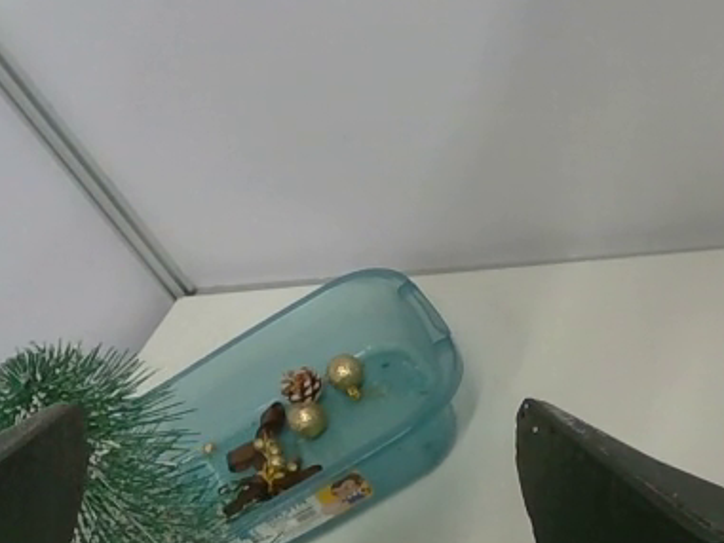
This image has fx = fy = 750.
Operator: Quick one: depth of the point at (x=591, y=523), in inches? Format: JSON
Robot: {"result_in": 4.3}
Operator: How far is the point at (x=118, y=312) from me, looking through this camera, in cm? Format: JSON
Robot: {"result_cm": 105.2}
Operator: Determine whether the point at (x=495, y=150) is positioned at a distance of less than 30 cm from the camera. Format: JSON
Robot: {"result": false}
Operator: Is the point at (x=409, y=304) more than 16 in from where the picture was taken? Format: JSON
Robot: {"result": true}
